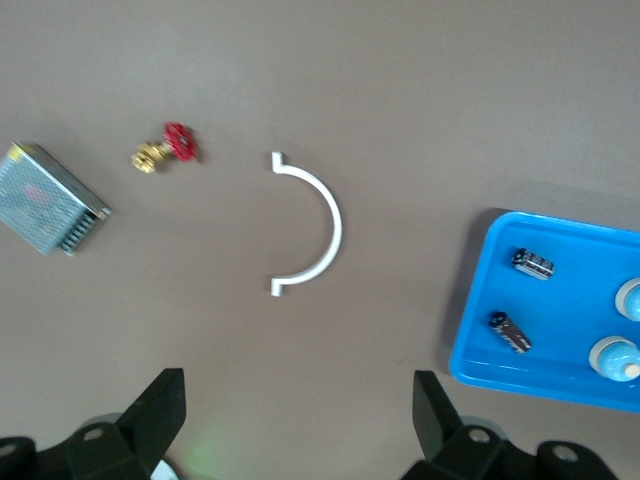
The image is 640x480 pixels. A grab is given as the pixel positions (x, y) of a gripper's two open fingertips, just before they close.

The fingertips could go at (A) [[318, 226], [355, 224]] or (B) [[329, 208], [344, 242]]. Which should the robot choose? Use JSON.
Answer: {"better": "A", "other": "finger_hits_object"}

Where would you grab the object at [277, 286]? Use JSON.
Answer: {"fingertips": [[326, 226], [347, 227]]}

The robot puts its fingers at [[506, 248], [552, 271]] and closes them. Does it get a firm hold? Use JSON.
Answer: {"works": true}

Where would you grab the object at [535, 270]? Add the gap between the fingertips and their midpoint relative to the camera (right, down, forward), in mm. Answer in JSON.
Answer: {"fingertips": [[519, 276], [538, 247]], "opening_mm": 49, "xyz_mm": [290, 25, 544]}

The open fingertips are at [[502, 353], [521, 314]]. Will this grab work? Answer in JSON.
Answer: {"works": true}

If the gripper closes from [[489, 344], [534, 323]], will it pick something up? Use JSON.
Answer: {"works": true}

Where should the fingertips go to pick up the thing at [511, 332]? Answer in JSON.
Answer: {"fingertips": [[494, 339], [520, 319]]}

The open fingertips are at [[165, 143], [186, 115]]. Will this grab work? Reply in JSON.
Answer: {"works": true}

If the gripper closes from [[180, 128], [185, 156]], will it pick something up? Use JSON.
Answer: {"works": false, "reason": "too_narrow"}

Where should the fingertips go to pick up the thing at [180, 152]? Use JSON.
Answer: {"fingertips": [[163, 150], [204, 134]]}

